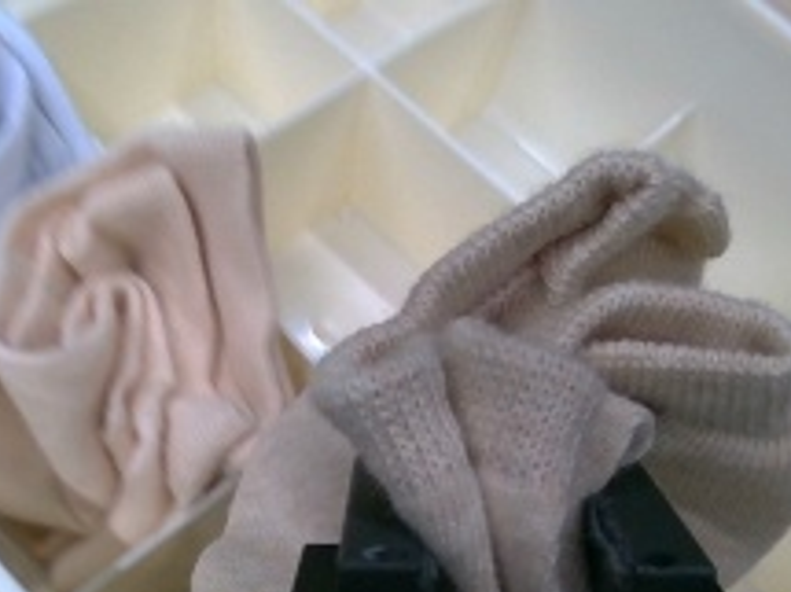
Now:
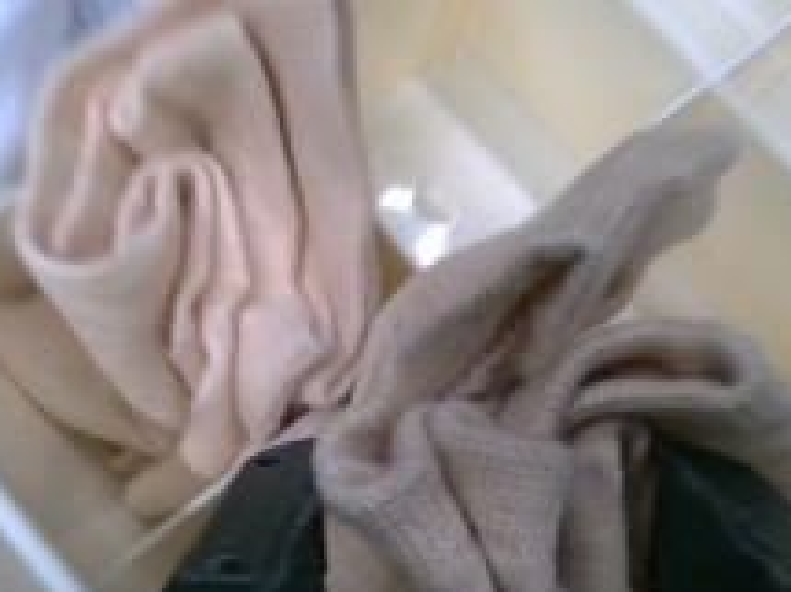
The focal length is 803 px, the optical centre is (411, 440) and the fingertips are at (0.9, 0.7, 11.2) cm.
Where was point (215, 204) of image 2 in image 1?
[145, 315]
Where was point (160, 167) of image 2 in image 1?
[98, 285]
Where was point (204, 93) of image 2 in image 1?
[138, 229]
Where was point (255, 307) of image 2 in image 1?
[180, 397]
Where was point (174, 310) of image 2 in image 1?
[110, 398]
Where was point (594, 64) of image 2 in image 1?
[452, 216]
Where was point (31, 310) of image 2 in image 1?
out of view
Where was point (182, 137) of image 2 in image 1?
[118, 263]
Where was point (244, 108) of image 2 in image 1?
[171, 241]
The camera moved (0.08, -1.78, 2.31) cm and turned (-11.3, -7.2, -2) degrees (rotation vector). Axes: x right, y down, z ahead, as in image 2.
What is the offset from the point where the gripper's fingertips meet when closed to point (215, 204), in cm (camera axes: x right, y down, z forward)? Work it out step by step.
Match in image 1: (145, 315)
Lens distortion: small
Without the rotation = (145, 315) rotated by (11.3, 7.2, 2) degrees = (250, 145)
Parallax in y = 145 - 204 = -59 px
Pixels from centre = 145 - 440 = -295 px
Depth = (focal length * move down - pixels from centre * move ahead) / parallax = (803 * (-1.78) - (-295) * 2.31) / (-59) = (-1429.34 - (-681.45)) / (-59) = -747.89 / (-59) = 12.7 cm
Right of the camera = (x - centre x) * depth / focal length = (215 - 411) * 12.7 / 803 = -3.1 cm
Down from the camera = (y - centre y) * depth / focal length = (204 - 440) * 12.7 / 803 = -3.7 cm
Offset = (right, down, depth) - fingertips = (-3.1, -3.7, 12.7) - (0.9, 0.7, 11.2) = (-4.0, -4.4, 1.5) cm
Would closing now pinch that exact spot? no
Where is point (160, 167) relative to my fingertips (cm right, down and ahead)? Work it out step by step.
Match in image 1: (98, 285)
Lens distortion: small
Without the rotation = (98, 285) rotated by (11.3, 7.2, 2) degrees = (203, 112)
Parallax in y = 112 - 167 = -55 px
Pixels from centre = 112 - 440 = -328 px
Depth = (focal length * move down - pixels from centre * move ahead) / parallax = (803 * (-1.78) - (-328) * 2.31) / (-55) = (-1429.34 - (-757.68)) / (-55) = -671.66 / (-55) = 12.2 cm
Right of the camera = (x - centre x) * depth / focal length = (160 - 411) * 12.2 / 803 = -3.8 cm
Down from the camera = (y - centre y) * depth / focal length = (167 - 440) * 12.2 / 803 = -4.1 cm
Offset = (right, down, depth) - fingertips = (-3.8, -4.1, 12.2) - (0.9, 0.7, 11.2) = (-4.7, -4.8, 1.0) cm
Would closing now pinch that exact spot? no
